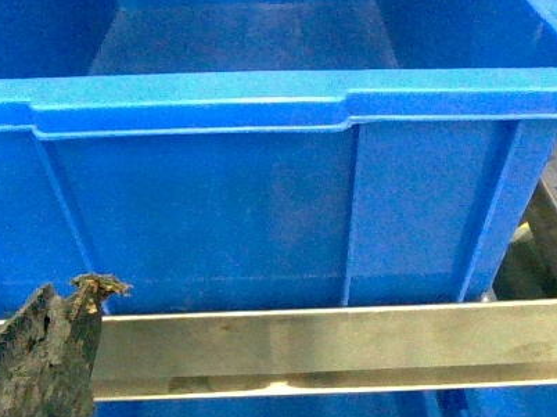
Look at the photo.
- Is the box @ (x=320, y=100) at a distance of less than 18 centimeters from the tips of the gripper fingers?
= Yep.
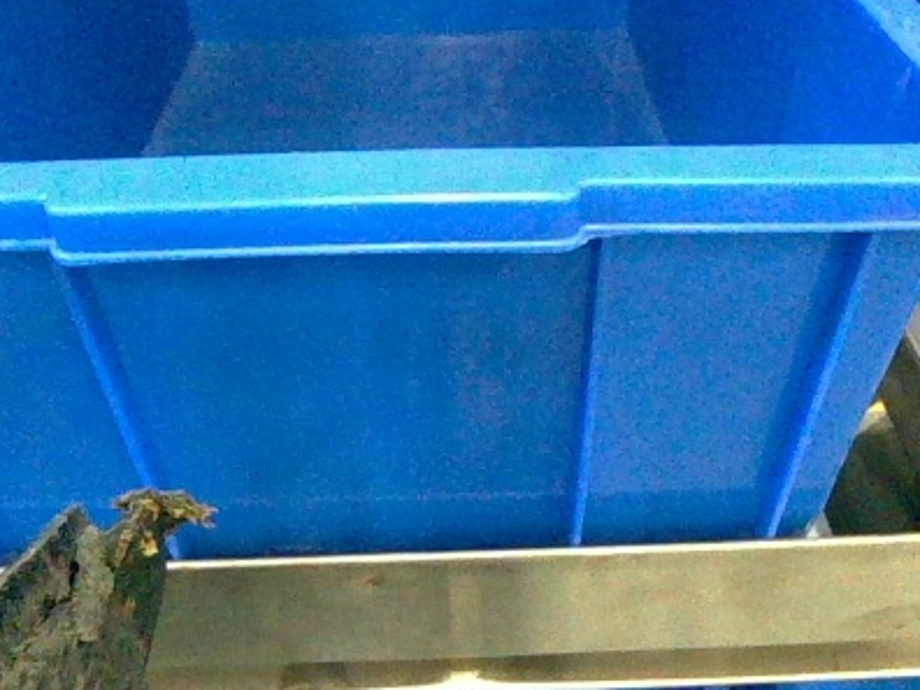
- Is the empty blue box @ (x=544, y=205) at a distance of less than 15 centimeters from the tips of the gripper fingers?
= Yep.
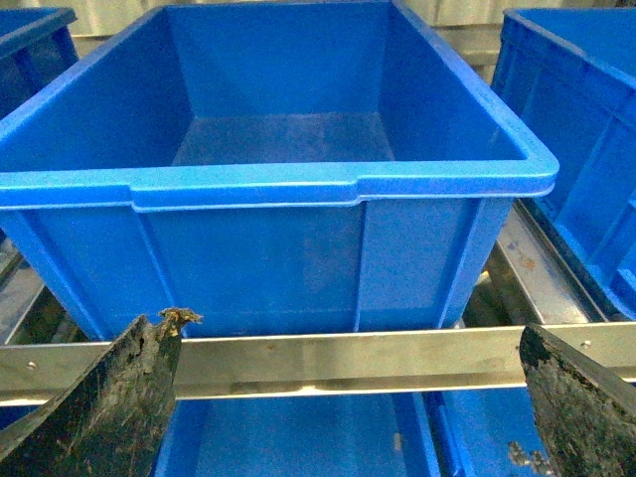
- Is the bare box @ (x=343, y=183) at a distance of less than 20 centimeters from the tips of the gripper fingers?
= Yep.
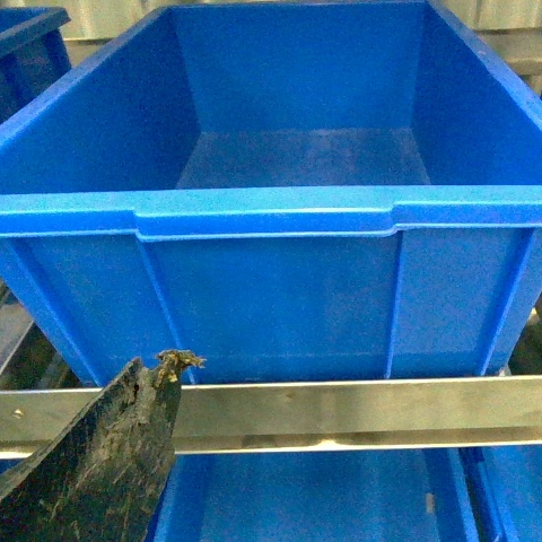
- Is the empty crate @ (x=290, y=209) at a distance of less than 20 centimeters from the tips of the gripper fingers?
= Yep.
